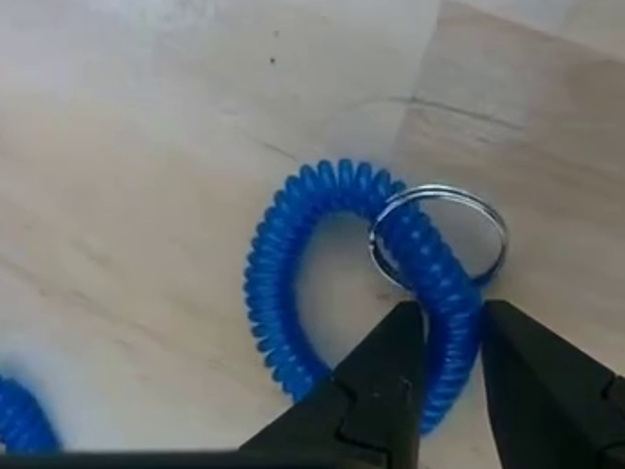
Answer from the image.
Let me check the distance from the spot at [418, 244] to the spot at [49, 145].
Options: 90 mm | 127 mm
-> 90 mm
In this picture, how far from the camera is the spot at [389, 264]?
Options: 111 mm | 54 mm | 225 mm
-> 111 mm
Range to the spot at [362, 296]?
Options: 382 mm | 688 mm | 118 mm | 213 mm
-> 118 mm
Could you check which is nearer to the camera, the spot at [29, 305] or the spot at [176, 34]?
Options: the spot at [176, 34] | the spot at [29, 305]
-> the spot at [176, 34]
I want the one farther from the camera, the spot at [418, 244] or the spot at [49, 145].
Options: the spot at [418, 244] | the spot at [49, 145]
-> the spot at [49, 145]
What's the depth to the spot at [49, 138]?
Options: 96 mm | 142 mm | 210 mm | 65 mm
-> 142 mm
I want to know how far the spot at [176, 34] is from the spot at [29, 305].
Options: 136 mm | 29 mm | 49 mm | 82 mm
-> 82 mm
